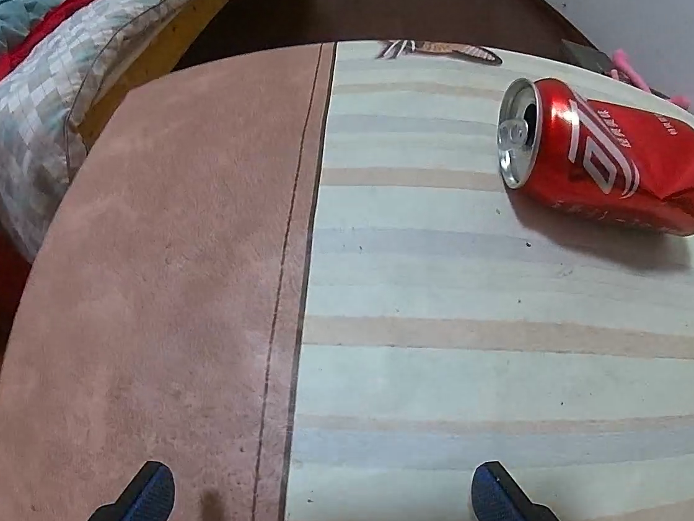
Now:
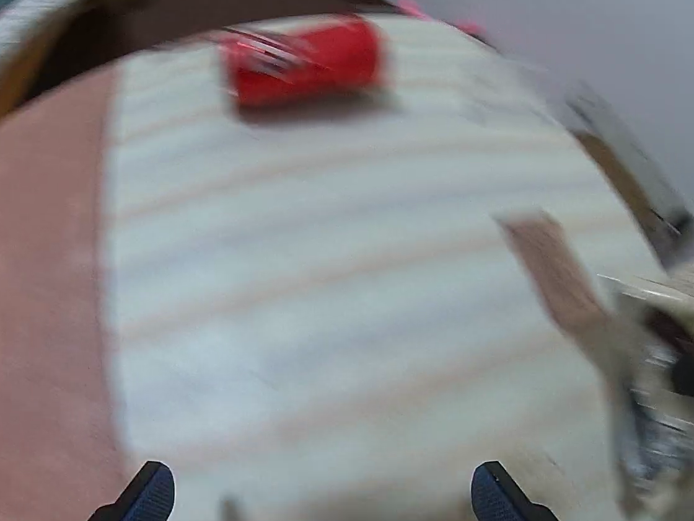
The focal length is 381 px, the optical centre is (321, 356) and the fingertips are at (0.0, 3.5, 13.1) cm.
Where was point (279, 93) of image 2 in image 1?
[589, 204]
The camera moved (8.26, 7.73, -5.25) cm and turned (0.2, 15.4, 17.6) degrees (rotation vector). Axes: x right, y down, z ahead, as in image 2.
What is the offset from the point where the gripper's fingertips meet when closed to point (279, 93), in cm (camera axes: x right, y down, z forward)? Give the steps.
In image 1: (589, 204)
Lens distortion: too large to triangulate
Depth ≈ 20.4 cm
Right of the camera ≈ -2.8 cm
Down from the camera ≈ -17.1 cm
Offset = (right, down, depth) − fingertips = (-2.8, -17.1, 20.4) − (0.0, 3.5, 13.1) = (-2.8, -20.6, 7.3) cm
Between the fingers? no
